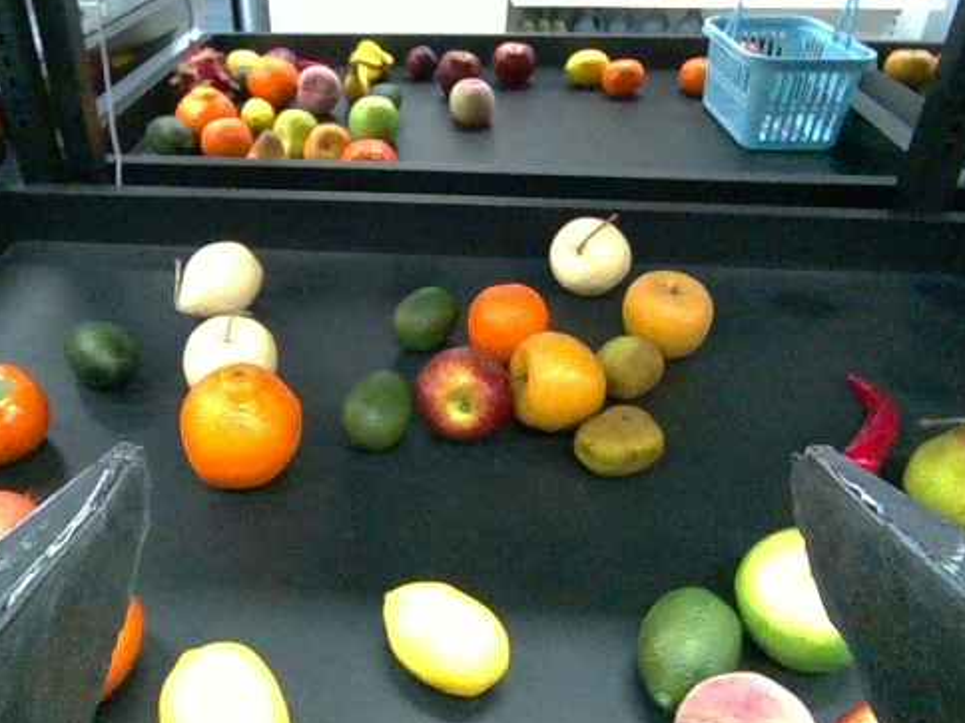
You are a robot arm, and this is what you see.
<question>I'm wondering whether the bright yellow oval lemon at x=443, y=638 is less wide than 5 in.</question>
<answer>Yes</answer>
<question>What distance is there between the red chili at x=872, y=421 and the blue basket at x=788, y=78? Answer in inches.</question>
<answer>Best guess: 39.1 in.</answer>
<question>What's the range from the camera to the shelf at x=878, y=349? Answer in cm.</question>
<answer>I'd say 83.2 cm.</answer>
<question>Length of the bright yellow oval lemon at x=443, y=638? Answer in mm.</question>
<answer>90 mm end to end.</answer>
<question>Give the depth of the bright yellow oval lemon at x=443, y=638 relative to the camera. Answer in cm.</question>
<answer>Approximately 49.2 cm.</answer>
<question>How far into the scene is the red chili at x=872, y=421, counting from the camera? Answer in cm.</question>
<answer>It's roughly 69.9 cm from the lens.</answer>
